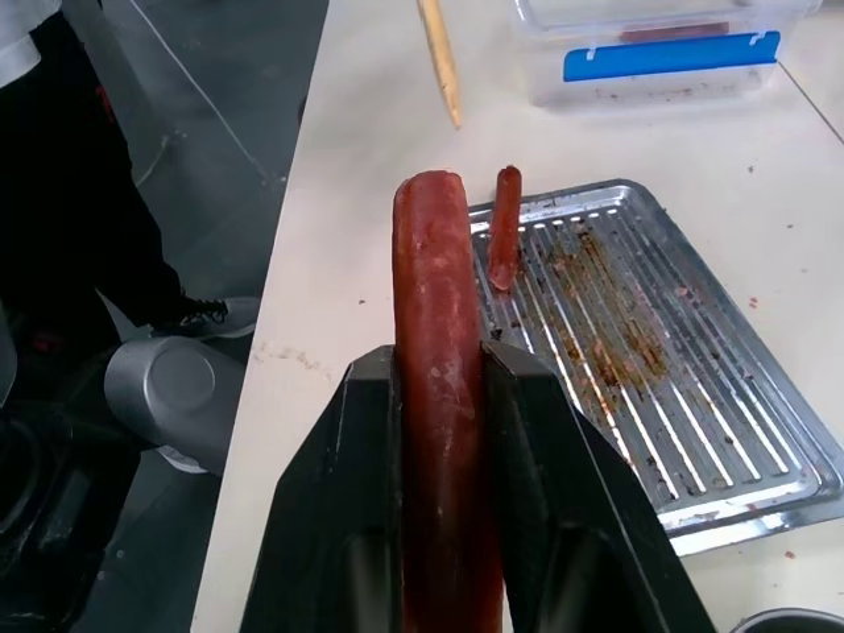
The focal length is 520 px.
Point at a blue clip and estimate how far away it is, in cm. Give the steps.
Position in the image: (673, 60)
Edges: (563, 67), (777, 46)
Apparent span = √((777 − 563)² + (67 − 46)²) = 215 px
Real span ≈ 15.2 cm
Depth = focal length × real span ÷ apparent span = 520 × 15.2 ÷ 215 = 36.8 cm
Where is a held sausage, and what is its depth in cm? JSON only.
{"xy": [435, 397], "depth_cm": 8.3}
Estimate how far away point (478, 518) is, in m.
0.078
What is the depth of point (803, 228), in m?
0.316
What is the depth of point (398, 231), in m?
0.101
